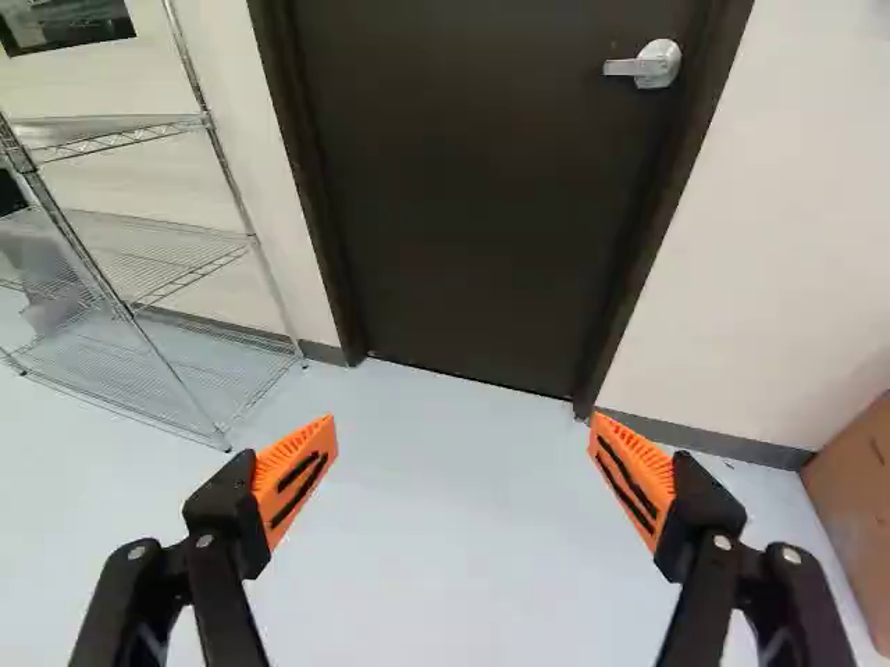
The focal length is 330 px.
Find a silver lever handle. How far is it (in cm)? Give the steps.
Location: (654, 68)
Edges: (604, 63), (679, 63)
Apparent span = 679 - 604 = 75 px
Physical span ≈ 14.2 cm
Distance from the camera = focal length × physical span / apparent span = 330 × 14.2 / 75 = 62.5 cm
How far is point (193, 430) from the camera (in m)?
1.12
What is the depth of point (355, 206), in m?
1.03
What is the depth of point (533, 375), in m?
1.26
